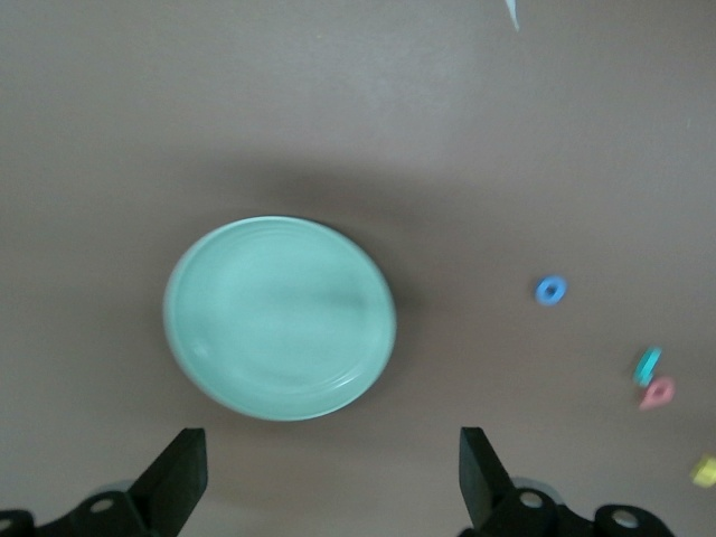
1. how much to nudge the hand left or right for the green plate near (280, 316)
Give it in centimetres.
6.5 cm to the left.
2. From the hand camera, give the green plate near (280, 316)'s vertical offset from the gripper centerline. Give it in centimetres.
0.2 cm up.
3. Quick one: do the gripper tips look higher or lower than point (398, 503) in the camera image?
Higher.
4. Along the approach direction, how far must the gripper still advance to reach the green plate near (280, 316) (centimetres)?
23.7 cm.
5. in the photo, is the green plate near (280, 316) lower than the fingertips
No.
